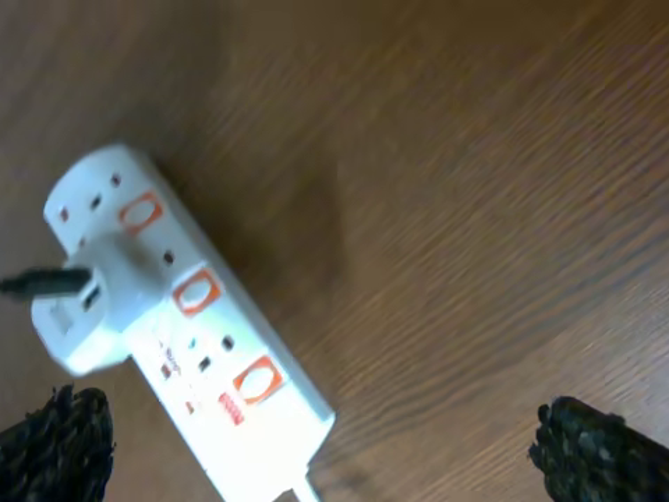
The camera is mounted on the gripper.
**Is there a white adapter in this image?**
Yep.

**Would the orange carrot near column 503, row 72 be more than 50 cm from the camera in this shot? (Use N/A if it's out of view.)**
N/A

